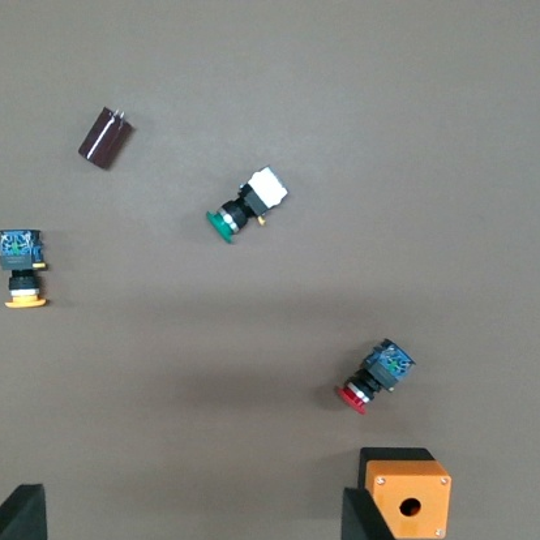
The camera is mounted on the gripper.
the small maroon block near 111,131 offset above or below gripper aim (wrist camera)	20 centimeters up
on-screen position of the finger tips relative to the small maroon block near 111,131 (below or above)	below
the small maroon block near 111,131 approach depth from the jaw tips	34 centimeters
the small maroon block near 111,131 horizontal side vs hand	left
